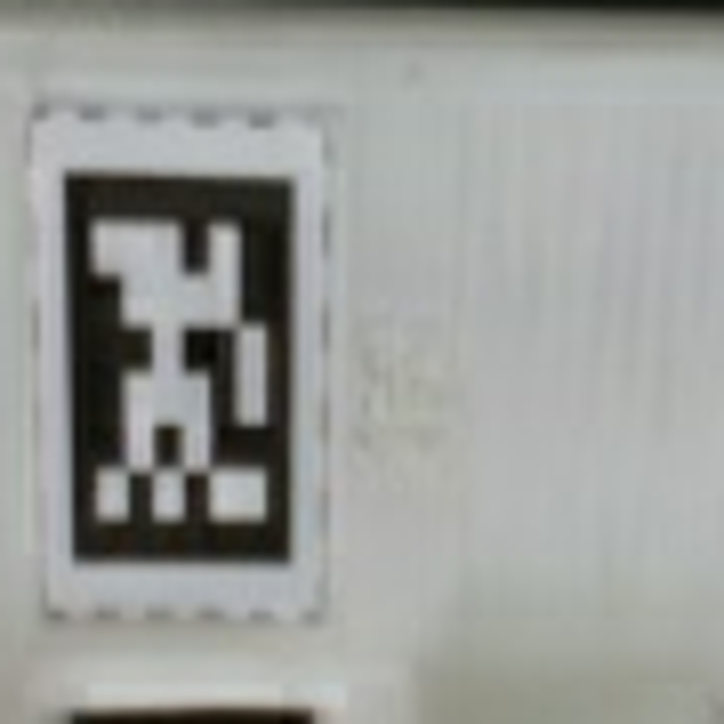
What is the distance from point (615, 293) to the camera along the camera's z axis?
11.7cm

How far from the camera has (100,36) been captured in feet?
0.36

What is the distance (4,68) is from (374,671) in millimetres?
46

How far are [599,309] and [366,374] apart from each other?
2.2 centimetres

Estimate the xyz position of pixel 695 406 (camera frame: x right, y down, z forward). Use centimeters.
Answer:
(3.1, 0.2, 11.9)

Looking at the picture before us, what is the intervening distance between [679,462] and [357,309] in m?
0.03

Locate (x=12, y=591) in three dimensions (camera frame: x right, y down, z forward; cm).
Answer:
(-3.2, 1.2, 11.7)

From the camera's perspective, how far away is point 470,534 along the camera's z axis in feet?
0.39

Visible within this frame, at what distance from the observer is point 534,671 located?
0.12m

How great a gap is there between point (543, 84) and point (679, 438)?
2.3 centimetres

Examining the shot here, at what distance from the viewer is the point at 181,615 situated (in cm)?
11.8

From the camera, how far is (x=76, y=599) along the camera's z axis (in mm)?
117

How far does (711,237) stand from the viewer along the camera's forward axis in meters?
0.12

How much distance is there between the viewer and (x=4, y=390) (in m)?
0.12

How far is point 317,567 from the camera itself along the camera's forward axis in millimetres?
119

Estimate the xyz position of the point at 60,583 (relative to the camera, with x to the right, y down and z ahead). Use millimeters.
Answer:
(-28, 12, 117)
